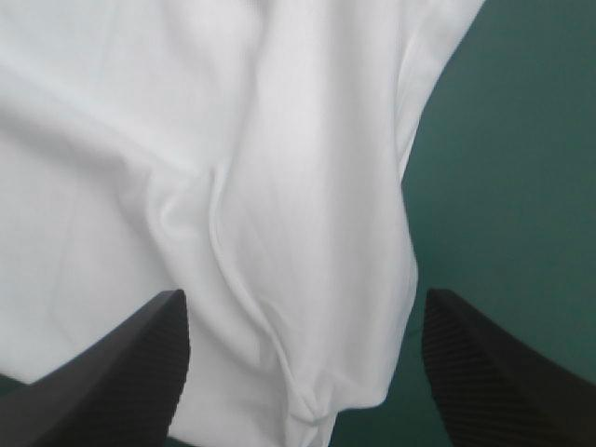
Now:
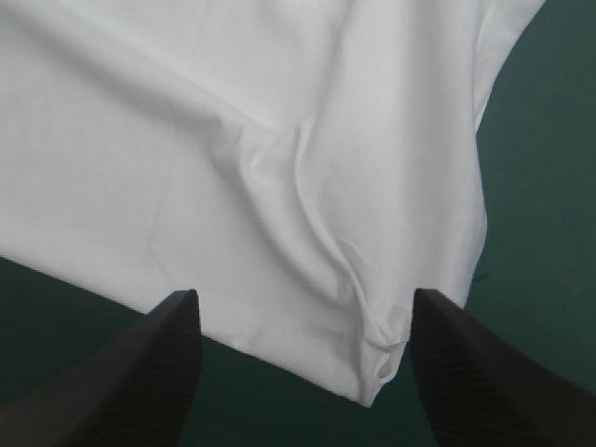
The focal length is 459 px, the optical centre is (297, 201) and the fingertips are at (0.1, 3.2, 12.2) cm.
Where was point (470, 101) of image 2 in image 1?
[393, 142]
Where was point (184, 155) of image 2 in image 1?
[88, 203]
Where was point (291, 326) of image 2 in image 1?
[211, 400]
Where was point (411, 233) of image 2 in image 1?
[336, 290]
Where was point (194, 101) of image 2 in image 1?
[98, 142]
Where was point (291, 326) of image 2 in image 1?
[212, 400]
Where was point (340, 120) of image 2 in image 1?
[257, 164]
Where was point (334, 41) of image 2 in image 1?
[250, 72]
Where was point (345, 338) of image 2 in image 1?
[270, 412]
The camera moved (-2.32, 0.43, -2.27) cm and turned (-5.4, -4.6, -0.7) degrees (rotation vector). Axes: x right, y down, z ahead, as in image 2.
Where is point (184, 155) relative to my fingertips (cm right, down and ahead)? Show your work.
Match in image 1: (88, 203)
Lens distortion: small
With the camera's turn undone = (88, 203) rotated by (5.4, 4.6, 0.7) degrees = (131, 158)
Disparity in x = 131 - 184 = -53 px
Pixels from centre = 131 - 297 = -166 px
Depth = (focal length · move right - pixels from centre · move ahead) / disparity = (459 · (-2.32) - (-166) · (-2.27)) / (-53) = (-1064.88 - 376.82) / (-53) = -1441.7 / (-53) = 27.2 cm
Right of the camera = (x - centre x) · depth / focal length = (184 - 297) · 27.2 / 459 = -6.7 cm
Down from the camera = (y - centre y) · depth / focal length = (155 - 201) · 27.2 / 459 = -2.7 cm
From the fingertips = (right, down, depth) - fingertips = (-6.7, -2.7, 27.2) - (0.1, 3.2, 12.2) = (-6.8, -5.9, 15.0) cm
Would the fingertips close on that exact spot? no
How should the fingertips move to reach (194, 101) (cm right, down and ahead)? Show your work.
Match in image 1: (98, 142)
Lens distortion: small
With the camera's turn undone = (98, 142) rotated by (5.4, 4.6, 0.7) degrees = (138, 98)
Disparity in x = 138 - 194 = -56 px
Pixels from centre = 138 - 297 = -159 px
Depth = (focal length · move right - pixels from centre · move ahead) / disparity = (459 · (-2.32) - (-159) · (-2.27)) / (-56) = (-1064.88 - 360.93) / (-56) = -1425.81 / (-56) = 25.5 cm
Right of the camera = (x - centre x) · depth / focal length = (194 - 297) · 25.5 / 459 = -5.7 cm
Down from the camera = (y - centre y) · depth / focal length = (101 - 201) · 25.5 / 459 = -5.6 cm
From the fingertips = (right, down, depth) - fingertips = (-5.7, -5.6, 25.5) - (0.1, 3.2, 12.2) = (-5.8, -8.8, 13.3) cm
Would the fingertips close on that exact spot? no
